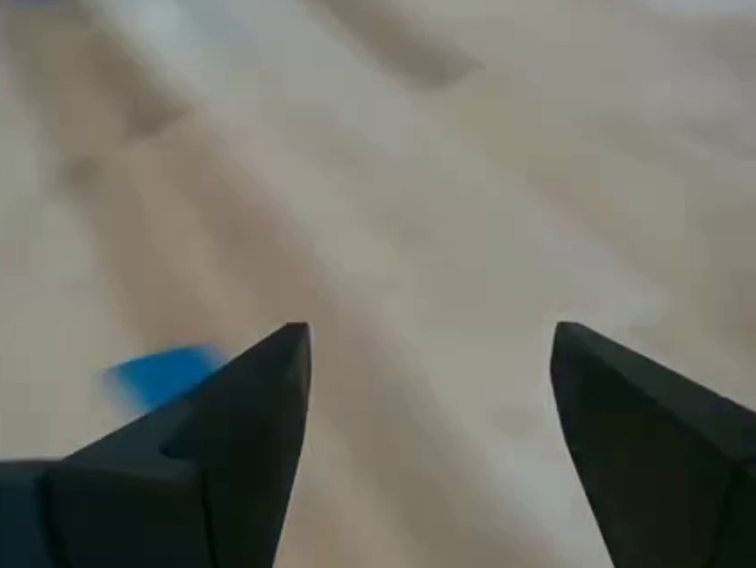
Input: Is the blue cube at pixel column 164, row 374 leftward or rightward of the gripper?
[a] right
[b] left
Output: [b] left
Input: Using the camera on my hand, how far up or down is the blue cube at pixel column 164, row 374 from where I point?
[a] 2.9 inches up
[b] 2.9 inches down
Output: [b] 2.9 inches down
